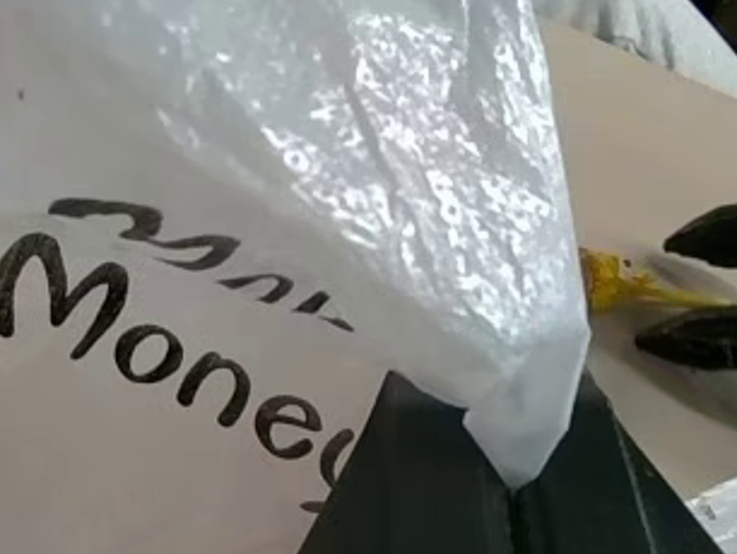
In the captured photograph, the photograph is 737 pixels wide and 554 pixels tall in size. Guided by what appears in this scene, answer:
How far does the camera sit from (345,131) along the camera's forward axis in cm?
7.2

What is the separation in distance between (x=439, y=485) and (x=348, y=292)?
15 millimetres

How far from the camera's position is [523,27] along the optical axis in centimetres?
9.3

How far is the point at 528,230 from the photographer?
0.250ft

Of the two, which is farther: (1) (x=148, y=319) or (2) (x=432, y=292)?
(1) (x=148, y=319)

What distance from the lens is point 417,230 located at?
2.71 inches

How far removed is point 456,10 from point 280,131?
0.085 ft

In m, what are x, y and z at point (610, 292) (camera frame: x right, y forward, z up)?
(0.094, 0.370, -0.006)

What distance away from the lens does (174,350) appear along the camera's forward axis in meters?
0.10

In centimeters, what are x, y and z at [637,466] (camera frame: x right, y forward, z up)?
(2.0, 6.9, -1.4)

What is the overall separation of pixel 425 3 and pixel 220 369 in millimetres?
45

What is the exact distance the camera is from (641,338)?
0.36 m

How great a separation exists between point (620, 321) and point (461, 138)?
31.1 centimetres

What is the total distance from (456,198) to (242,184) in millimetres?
16

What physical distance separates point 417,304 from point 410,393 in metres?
0.01

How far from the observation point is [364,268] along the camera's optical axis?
6.7 centimetres

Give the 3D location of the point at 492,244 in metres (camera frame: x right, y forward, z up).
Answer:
(0.009, 0.072, 0.002)

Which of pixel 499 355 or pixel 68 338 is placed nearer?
pixel 499 355

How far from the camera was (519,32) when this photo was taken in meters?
0.09

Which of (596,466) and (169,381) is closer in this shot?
(596,466)

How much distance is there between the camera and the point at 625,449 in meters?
0.07
